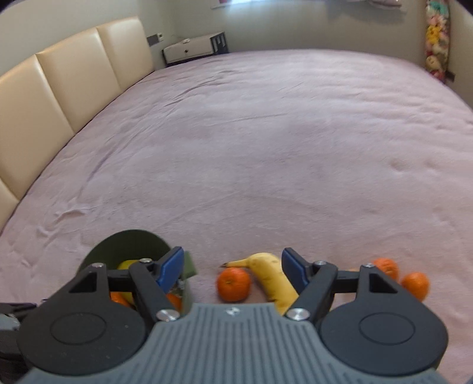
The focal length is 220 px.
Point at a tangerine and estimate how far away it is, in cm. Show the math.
Pixel: (234, 283)
Opposite edges: (216, 285), (251, 285)
Apparent size = 251 - 216 = 35 px
Physical size ~ 4.5 cm
Depth = focal length * physical size / apparent size = 220 * 4.5 / 35 = 28.3 cm
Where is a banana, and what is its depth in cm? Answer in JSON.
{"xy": [273, 278], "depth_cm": 26.0}
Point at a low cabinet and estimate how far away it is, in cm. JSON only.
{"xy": [192, 48], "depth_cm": 155.4}
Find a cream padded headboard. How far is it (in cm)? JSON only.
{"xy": [59, 88], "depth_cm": 74.4}
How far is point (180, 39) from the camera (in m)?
1.81
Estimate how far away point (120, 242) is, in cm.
29.7
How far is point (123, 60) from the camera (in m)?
1.13
